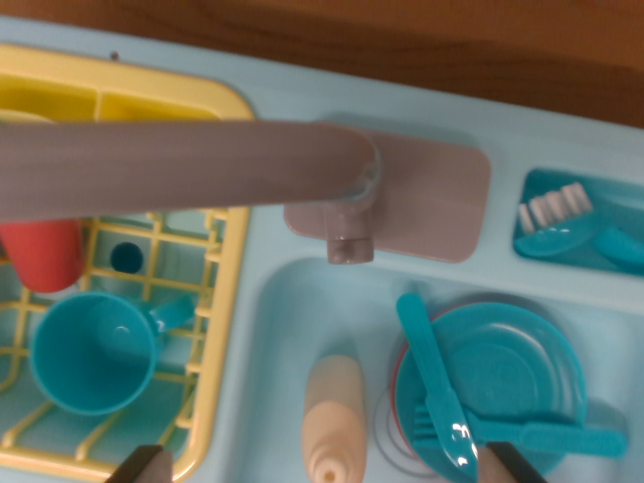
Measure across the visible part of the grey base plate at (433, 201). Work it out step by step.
True size ≈ 4.9 cm
Opposite edges: (408, 255), (427, 140)
Apparent size = √((427 − 408)² + (255 − 140)²) = 117 px
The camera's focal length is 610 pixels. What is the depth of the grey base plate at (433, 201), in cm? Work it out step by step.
Distance from the camera = focal length × true size ÷ apparent size = 610 × 4.9 ÷ 117 = 25.5 cm
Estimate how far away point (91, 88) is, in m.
0.28
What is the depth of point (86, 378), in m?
0.32
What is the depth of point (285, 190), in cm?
12.2
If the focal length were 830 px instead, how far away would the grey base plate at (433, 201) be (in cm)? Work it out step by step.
Distance from the camera = focal length × true size ÷ apparent size = 830 × 4.9 ÷ 117 = 34.8 cm
